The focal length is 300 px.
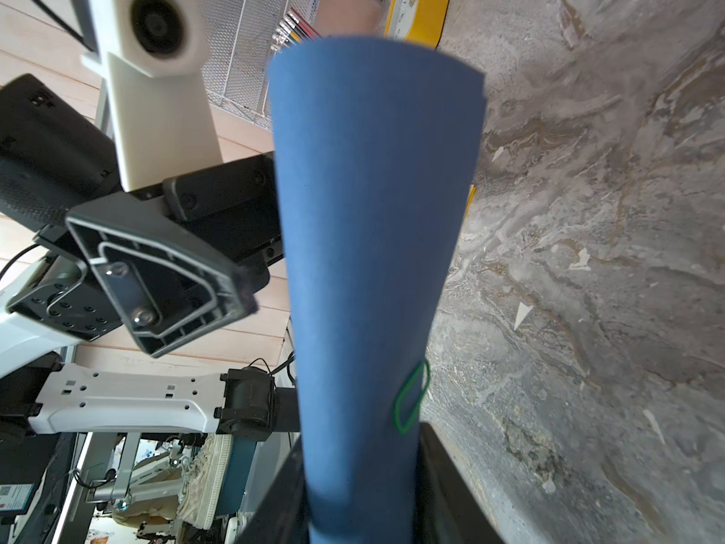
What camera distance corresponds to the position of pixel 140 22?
4.67 inches

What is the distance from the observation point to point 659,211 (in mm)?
154

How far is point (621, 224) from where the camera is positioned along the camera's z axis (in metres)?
0.169

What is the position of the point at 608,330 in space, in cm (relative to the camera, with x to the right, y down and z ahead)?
(13.6, 3.0, 16.5)

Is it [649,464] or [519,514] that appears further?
[519,514]

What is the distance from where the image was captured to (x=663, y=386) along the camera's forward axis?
14.1 centimetres

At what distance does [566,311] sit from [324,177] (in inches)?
7.74

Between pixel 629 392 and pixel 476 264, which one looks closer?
pixel 629 392

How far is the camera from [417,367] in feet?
0.206

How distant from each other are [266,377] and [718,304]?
18.31 inches

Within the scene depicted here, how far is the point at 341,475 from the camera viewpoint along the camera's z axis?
0.209ft

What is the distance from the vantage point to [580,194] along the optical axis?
0.632 feet

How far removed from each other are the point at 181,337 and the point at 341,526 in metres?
0.094

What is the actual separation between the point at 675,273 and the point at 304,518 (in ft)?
0.621

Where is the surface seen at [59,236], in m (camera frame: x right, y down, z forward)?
(-0.179, -0.019, 0.183)

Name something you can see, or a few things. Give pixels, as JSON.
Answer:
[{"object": "green paperclip", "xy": [411, 398]}]

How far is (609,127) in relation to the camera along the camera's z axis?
184mm

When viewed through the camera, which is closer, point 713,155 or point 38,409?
point 713,155
